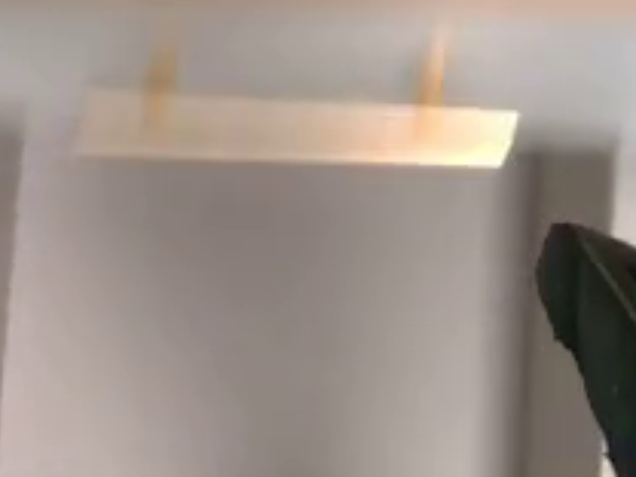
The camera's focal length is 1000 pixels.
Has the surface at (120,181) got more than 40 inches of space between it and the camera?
no
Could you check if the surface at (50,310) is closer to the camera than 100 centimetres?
yes
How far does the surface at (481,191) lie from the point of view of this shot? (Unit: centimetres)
about 64.2 centimetres
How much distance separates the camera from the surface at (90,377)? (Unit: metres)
about 0.629 metres
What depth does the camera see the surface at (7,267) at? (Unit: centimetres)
about 61.1 centimetres
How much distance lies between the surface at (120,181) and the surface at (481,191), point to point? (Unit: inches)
about 8.7 inches
